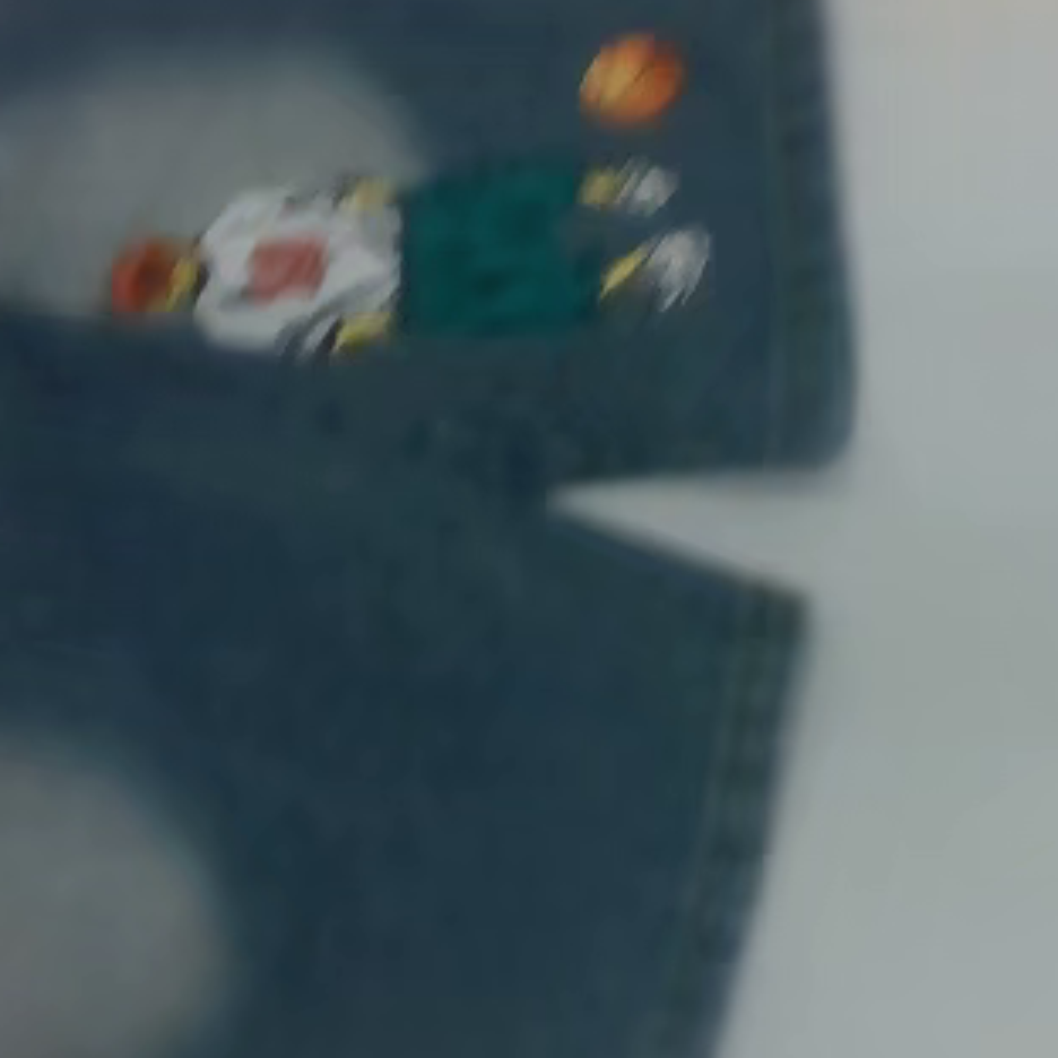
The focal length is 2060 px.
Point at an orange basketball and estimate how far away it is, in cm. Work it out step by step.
Position in the image: (632, 83)
Opposite edges: (595, 62), (671, 100)
Size in the image = √((671 - 595)² + (100 - 62)²) = 85 px
Real size ≈ 2.6 cm
Depth = focal length × real size / size in the image = 2060 × 2.6 / 85 = 63.0 cm
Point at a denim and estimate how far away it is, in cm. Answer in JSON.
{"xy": [225, 825], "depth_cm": 53.0}
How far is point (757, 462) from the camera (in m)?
0.549
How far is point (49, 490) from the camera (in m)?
0.568
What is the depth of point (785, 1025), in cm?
49.4
